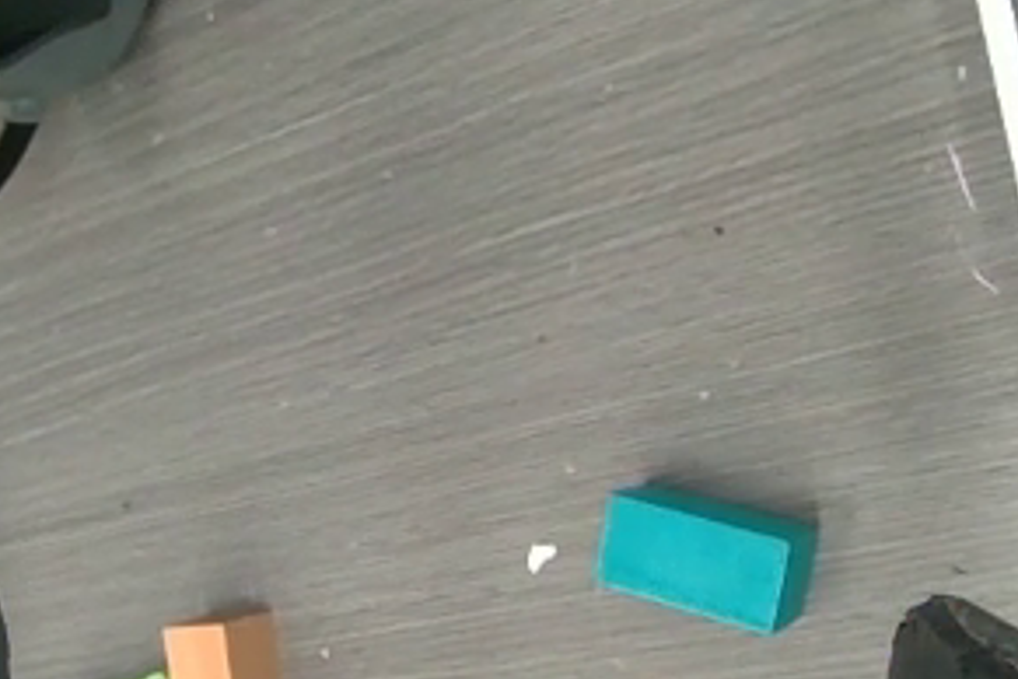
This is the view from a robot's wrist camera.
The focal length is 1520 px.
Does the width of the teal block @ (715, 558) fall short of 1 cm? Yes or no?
no
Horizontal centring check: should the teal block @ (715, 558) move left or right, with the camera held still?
left
